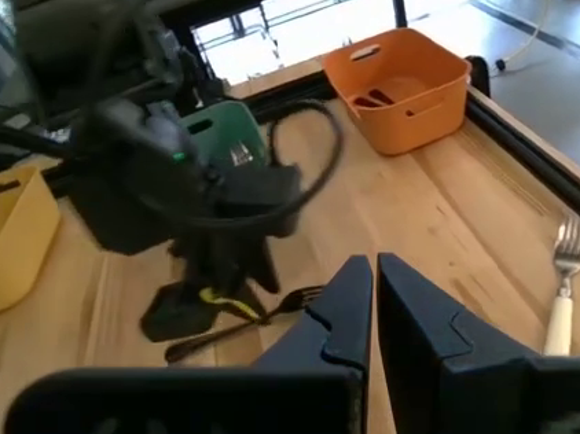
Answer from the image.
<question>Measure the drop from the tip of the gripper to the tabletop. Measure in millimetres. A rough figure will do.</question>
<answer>roughly 252 mm</answer>
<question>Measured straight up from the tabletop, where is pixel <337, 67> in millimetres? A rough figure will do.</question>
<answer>roughly 54 mm</answer>
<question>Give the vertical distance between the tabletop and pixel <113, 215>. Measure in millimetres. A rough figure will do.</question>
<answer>roughly 212 mm</answer>
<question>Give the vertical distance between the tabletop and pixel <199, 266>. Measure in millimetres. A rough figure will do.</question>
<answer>roughly 124 mm</answer>
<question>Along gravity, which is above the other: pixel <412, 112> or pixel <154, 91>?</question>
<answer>pixel <154, 91></answer>
